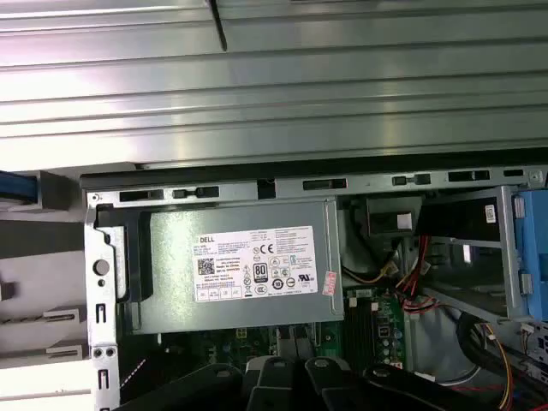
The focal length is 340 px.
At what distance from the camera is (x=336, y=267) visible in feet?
0.708

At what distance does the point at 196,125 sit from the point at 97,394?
0.273 meters

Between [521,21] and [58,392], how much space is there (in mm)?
669

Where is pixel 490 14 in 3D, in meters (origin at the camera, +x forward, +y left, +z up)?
(0.391, -0.252, 0.228)

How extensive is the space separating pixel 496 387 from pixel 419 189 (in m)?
0.294

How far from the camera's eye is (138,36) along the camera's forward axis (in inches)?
14.96

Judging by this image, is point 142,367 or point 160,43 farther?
point 160,43

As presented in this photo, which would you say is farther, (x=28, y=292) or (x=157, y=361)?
(x=28, y=292)

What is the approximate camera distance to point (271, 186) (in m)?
0.208

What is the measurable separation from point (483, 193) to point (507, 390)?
7.62 inches

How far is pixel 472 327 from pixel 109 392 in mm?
310

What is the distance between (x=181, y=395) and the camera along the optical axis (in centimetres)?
9.1

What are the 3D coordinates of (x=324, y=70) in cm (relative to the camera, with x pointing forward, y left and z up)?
(38.4, -5.7, 15.9)

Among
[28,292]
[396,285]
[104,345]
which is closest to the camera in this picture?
[104,345]

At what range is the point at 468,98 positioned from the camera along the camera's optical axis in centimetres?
38.7

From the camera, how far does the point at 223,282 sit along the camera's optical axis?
0.214m

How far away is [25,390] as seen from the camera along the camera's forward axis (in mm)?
360

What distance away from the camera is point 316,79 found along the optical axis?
383mm

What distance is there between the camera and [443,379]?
368 millimetres

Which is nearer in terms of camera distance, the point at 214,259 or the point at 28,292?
the point at 214,259

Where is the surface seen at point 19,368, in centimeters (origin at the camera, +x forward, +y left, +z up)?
(36.1, 27.5, -17.1)

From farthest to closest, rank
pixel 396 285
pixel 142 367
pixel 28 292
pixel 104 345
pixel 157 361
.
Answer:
pixel 28 292, pixel 396 285, pixel 157 361, pixel 142 367, pixel 104 345

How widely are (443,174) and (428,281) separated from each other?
165 millimetres
